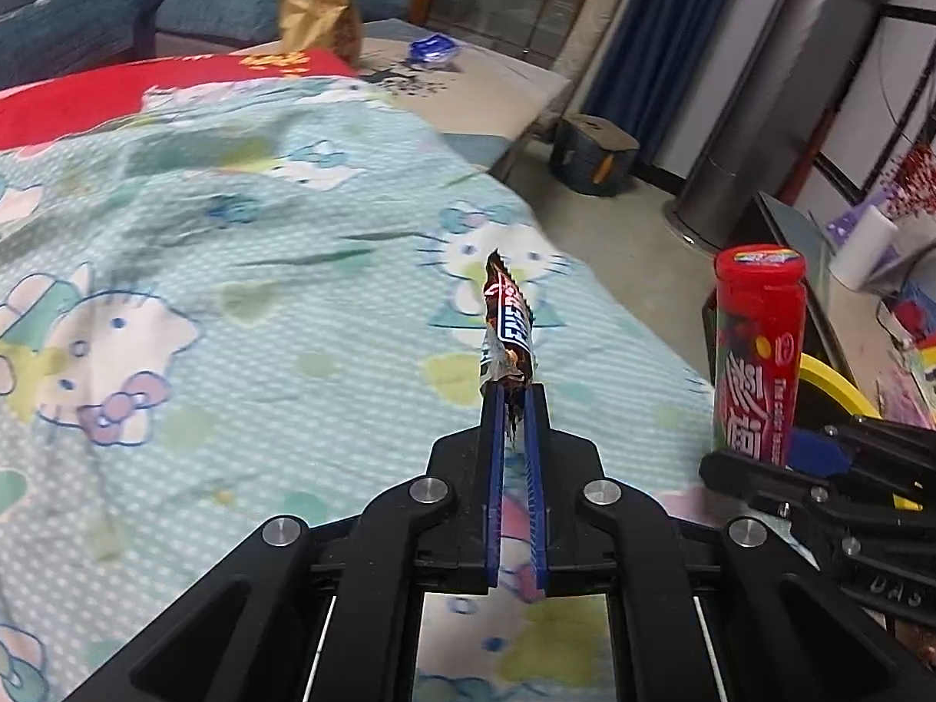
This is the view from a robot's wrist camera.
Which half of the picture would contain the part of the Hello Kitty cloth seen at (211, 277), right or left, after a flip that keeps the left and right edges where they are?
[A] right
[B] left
B

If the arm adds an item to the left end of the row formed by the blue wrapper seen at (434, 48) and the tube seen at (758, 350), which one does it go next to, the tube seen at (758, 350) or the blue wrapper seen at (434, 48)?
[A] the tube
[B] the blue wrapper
B

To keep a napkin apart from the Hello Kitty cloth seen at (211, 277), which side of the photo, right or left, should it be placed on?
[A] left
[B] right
B

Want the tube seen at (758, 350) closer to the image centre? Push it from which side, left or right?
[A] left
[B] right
B

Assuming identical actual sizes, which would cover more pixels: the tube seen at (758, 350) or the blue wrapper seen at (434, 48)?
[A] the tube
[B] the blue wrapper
A

